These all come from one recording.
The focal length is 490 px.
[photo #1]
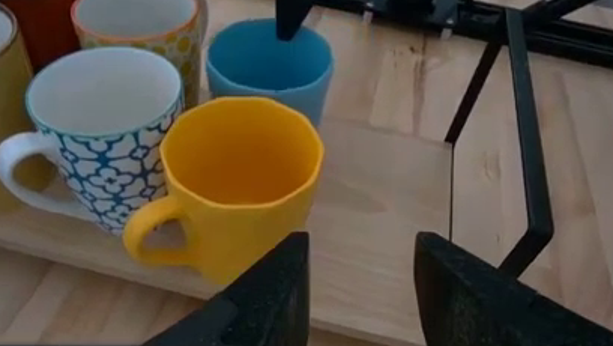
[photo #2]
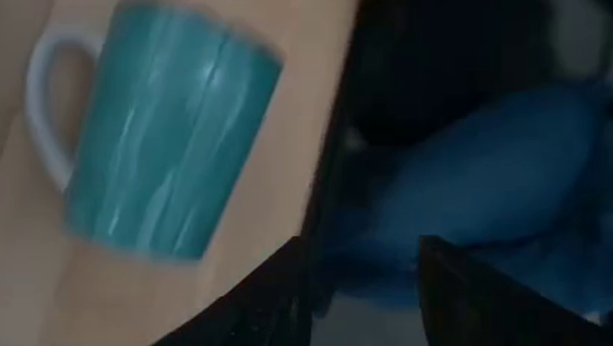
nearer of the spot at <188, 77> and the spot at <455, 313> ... The spot at <455, 313>
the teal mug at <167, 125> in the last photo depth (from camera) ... 238 millimetres
